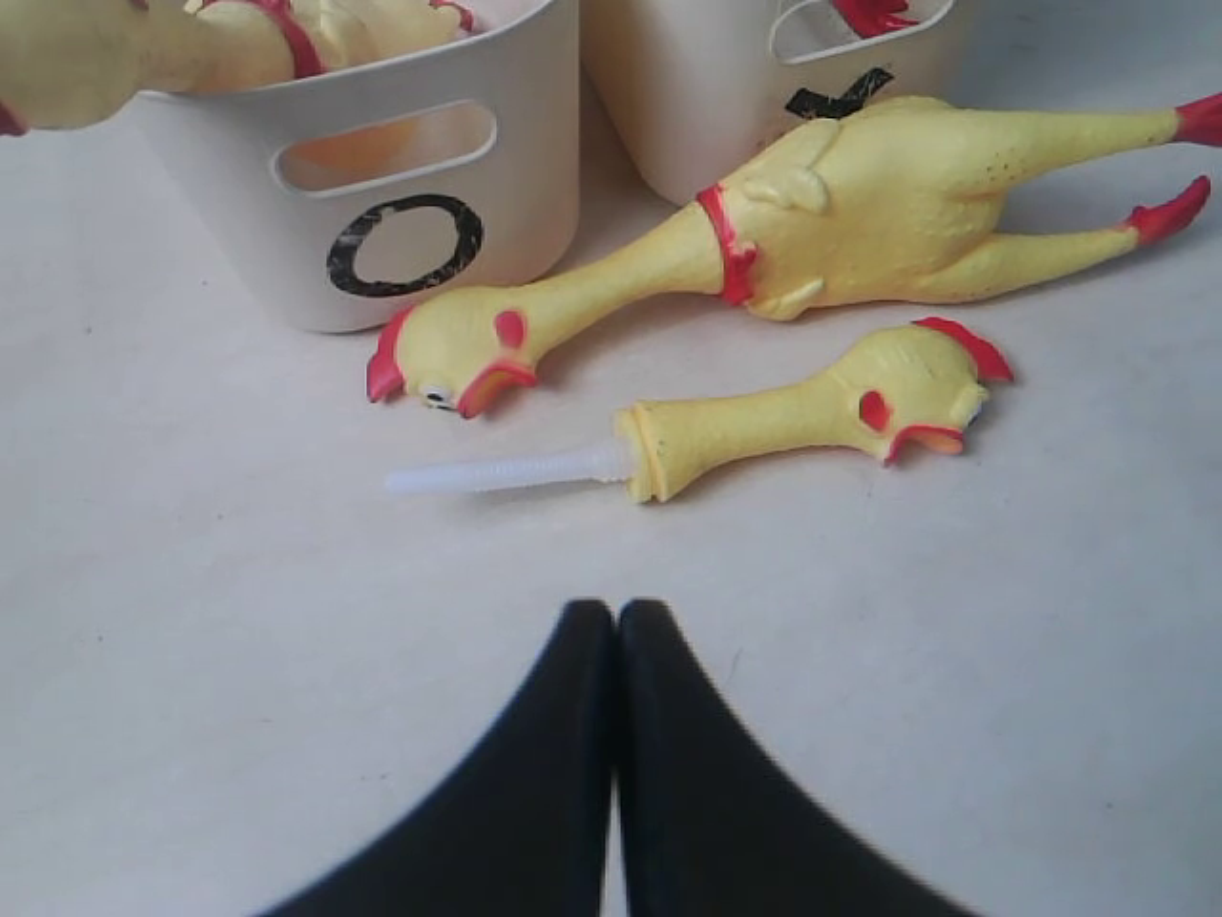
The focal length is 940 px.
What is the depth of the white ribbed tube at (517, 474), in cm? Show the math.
Real size: about 9.4 cm
Endpoints: (391, 492), (631, 458)
Size in the image = sqrt((631 - 391)^2 + (492 - 458)^2) = 242 px
Depth = focal length * real size / size in the image = 940 * 9.4 / 242 = 36.5 cm
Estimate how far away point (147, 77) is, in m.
0.27
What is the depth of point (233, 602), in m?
0.36
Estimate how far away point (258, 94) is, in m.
0.30
